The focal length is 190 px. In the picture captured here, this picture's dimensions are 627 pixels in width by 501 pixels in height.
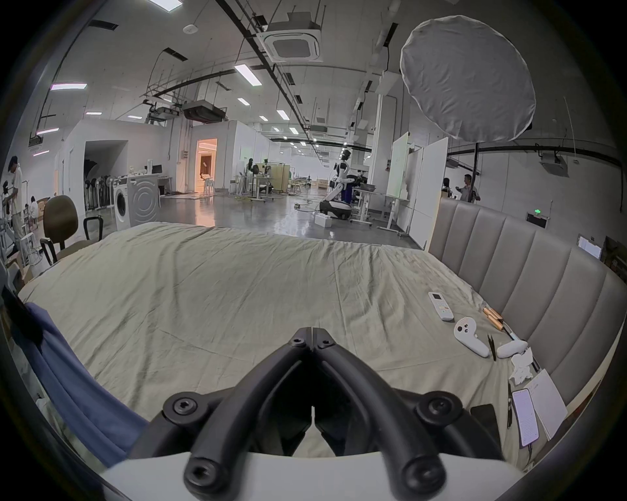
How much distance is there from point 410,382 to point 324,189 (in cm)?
695.3

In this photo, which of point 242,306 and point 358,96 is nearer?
point 242,306

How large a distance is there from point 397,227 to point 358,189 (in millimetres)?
1228

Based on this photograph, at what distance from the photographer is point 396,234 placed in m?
3.527

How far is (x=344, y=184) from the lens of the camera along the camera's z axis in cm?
379.5

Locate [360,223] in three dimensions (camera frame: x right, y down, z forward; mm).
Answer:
(1013, -587, 3930)

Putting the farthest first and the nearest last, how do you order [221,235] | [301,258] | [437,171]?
[437,171] > [221,235] > [301,258]

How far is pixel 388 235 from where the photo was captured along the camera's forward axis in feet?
10.907

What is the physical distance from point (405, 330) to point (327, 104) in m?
8.321

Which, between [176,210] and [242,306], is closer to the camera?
[242,306]

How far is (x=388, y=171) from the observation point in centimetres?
512.1

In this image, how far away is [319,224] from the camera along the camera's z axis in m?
3.377

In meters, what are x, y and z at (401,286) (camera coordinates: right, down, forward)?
(0.310, 0.128, 0.604)

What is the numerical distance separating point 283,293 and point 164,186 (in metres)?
7.696

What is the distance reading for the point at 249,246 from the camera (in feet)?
2.599

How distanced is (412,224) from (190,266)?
3455 mm

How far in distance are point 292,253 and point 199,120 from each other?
7812 mm

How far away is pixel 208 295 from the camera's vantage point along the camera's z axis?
1.448ft

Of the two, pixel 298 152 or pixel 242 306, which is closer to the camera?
pixel 242 306

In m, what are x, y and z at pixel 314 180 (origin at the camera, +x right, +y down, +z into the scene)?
(0.019, -2.670, 6.713)

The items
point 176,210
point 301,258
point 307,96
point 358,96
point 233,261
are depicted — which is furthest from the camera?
point 307,96

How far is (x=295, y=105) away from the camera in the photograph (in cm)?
604.2

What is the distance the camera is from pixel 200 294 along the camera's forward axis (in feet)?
1.425
